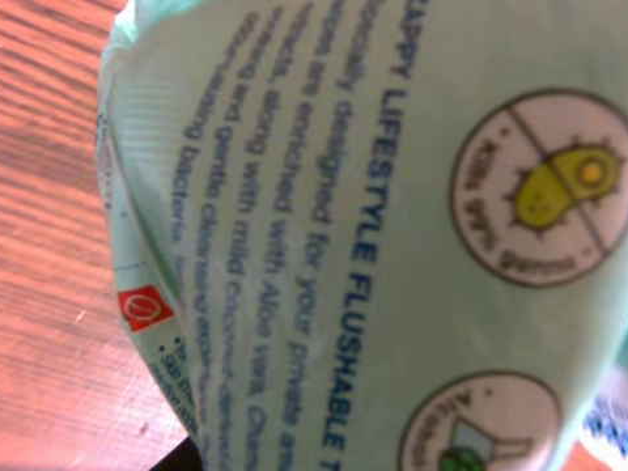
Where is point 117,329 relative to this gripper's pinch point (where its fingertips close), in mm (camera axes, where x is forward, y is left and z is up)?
(29, 59, 7)

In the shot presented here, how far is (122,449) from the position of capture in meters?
0.134

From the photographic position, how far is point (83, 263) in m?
0.119

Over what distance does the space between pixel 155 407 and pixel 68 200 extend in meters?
0.066

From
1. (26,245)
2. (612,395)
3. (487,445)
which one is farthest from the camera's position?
(26,245)

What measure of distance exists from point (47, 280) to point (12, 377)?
0.034 metres

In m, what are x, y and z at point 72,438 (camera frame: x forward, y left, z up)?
(0.133, 0.075, -0.063)

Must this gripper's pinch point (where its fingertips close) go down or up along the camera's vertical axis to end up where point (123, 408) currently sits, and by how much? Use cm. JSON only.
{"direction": "down", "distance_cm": 1.9}

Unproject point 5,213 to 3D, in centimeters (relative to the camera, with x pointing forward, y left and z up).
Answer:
(11.6, 8.2, 0.6)

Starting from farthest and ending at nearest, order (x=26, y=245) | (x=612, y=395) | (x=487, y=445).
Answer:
(x=26, y=245) > (x=612, y=395) > (x=487, y=445)

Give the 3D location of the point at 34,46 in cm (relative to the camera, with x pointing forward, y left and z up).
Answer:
(10.6, 6.8, 4.6)

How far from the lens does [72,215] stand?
116 millimetres

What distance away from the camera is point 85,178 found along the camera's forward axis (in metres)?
0.113

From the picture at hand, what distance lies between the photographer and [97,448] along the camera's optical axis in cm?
13.4

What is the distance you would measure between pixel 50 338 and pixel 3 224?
1.36 inches

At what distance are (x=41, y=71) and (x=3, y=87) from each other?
10mm

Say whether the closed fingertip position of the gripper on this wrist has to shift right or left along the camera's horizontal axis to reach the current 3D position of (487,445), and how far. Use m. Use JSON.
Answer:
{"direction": "right", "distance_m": 0.018}

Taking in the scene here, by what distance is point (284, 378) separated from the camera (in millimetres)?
53

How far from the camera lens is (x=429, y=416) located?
5.0 centimetres

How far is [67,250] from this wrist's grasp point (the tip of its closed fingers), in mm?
79

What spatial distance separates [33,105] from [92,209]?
2.9 cm

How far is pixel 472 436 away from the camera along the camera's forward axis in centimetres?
5.0

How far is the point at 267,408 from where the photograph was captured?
0.180 feet

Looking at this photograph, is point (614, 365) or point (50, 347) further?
point (50, 347)

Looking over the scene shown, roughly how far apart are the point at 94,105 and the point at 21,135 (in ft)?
0.069

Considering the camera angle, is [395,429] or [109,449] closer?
[395,429]

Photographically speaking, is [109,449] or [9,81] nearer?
[9,81]
